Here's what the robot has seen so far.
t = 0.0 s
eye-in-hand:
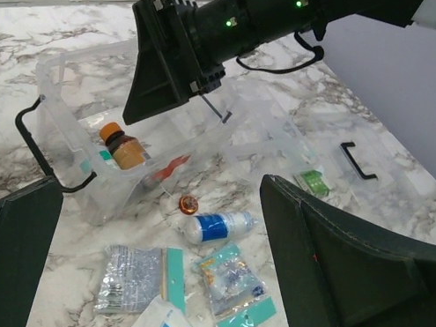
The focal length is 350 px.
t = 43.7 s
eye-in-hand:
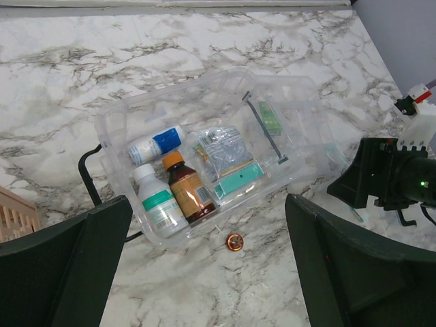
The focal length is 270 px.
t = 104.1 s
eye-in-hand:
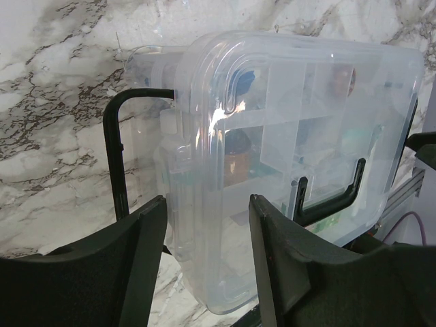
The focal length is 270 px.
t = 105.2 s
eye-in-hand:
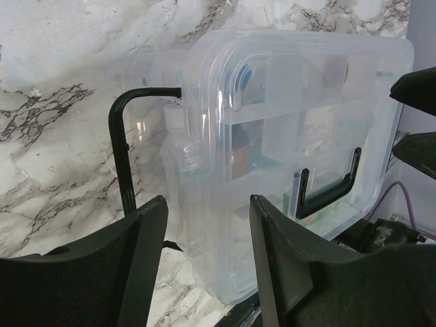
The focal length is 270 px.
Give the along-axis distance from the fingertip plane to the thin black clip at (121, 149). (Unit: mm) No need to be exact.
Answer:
20 millimetres
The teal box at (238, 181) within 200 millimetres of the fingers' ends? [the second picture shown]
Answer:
no
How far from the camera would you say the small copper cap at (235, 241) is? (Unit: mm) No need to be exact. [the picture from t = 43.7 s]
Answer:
399 millimetres
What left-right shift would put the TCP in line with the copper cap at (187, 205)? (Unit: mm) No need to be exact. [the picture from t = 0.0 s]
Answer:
right 23 millimetres
